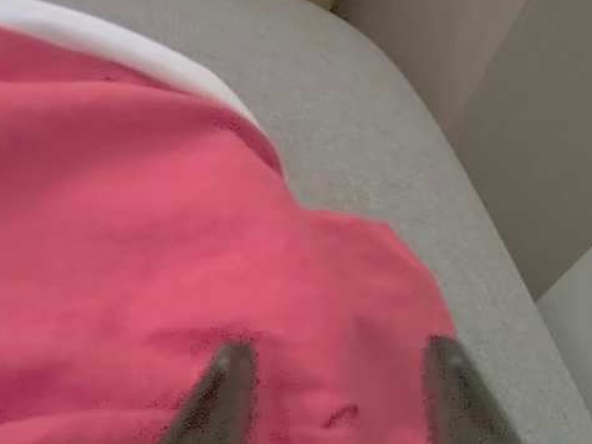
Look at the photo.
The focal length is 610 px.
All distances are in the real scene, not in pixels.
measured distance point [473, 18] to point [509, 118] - 0.067 meters
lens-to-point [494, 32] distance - 0.368 meters
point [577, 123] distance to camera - 0.423 meters
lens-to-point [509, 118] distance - 0.403 meters
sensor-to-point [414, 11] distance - 0.433 meters
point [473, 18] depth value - 0.383 meters
